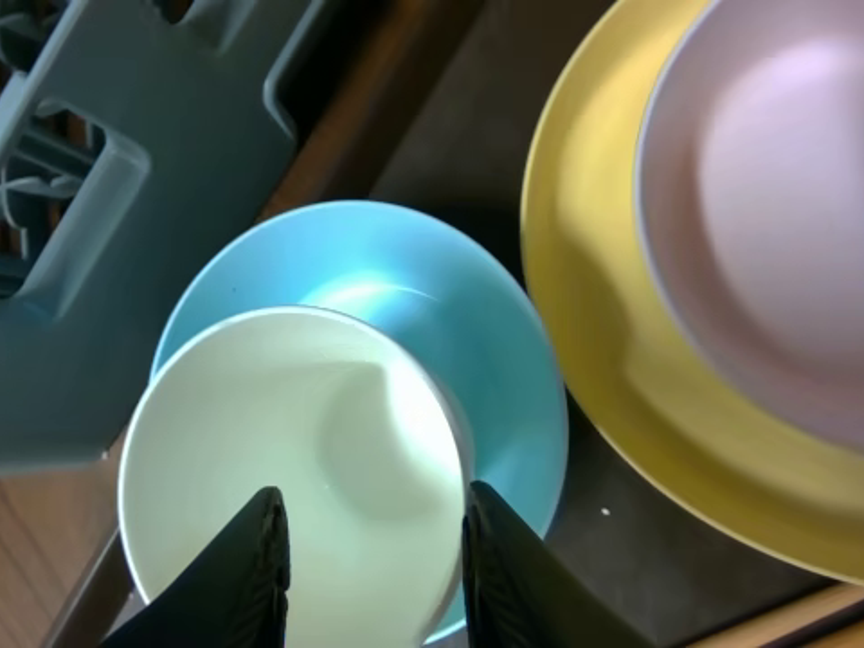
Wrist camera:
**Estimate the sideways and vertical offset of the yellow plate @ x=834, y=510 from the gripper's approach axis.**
Right 12.6 cm, then down 3.9 cm

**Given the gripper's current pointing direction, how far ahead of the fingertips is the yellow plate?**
4.9 cm

